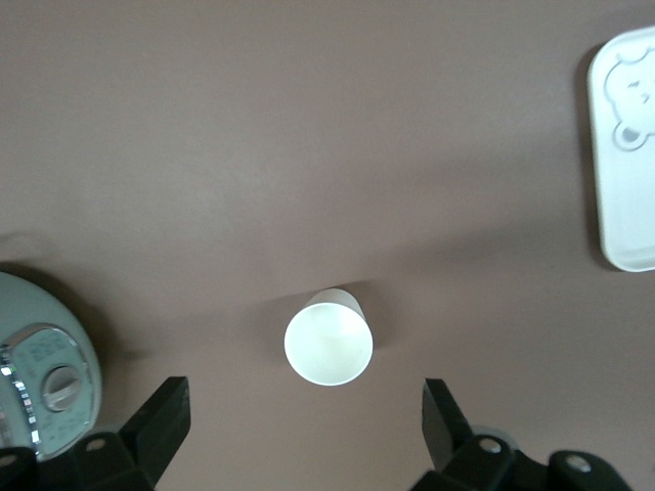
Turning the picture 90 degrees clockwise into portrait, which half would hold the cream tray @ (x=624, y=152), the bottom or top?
bottom
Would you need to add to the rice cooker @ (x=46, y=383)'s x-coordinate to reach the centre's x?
yes
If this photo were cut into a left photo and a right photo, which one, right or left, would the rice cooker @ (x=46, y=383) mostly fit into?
left
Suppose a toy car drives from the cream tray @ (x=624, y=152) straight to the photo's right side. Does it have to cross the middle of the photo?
no
